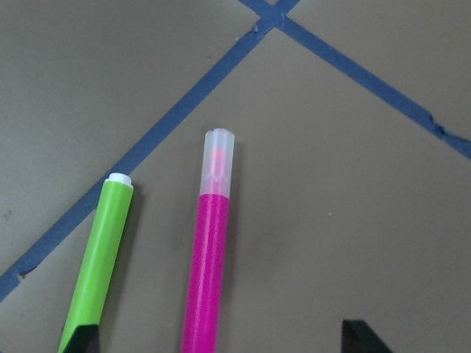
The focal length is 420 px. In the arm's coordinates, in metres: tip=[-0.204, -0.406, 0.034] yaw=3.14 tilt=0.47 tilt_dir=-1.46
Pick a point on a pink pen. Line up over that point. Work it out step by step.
Pink pen: pixel (207, 301)
Spot straight below the gripper: (218, 335)
Gap right in the picture ≈ -0.004 m
Gap up in the picture ≈ 0.015 m
Picture right, in the arm's axes = (cos(yaw), sin(yaw)) = (cos(3.14), sin(3.14)) = (-1.000, 0.002)
Picture up, in the arm's axes = (-sin(yaw), cos(yaw)) = (-0.002, -1.000)
Move = gap right × picture right + gap up × picture up = -0.004 × (-1.000, 0.002) + 0.015 × (-0.002, -1.000) = (0.004, -0.015) m
Target = tip + move = (-0.204, -0.406) + (0.004, -0.015) = (-0.200, -0.421) m
Length of the move = √(0.004² + (-0.015)²) = 0.016 m
Lined up to begin with (within 0.02 m)? 0.016 < 0.02, so yes
